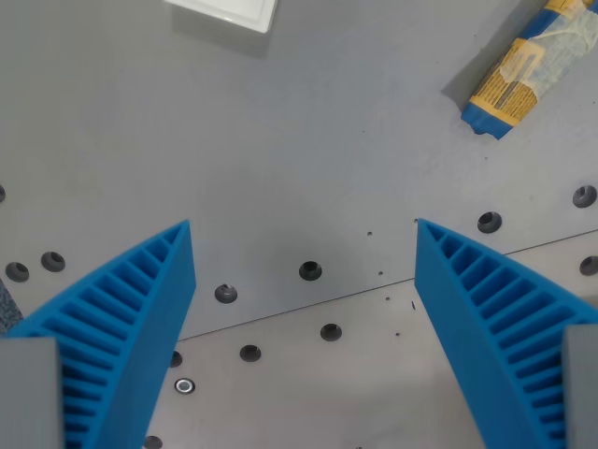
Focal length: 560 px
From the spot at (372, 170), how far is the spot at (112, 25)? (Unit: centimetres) 19.9cm
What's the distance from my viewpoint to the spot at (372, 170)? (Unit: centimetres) That's 41.1cm.
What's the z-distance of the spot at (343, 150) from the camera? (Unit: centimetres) Around 40.4cm.
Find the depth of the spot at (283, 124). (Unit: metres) Roughly 0.395m.
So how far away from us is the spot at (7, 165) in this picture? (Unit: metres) It's about 0.403m away.
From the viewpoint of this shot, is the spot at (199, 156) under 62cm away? Yes.
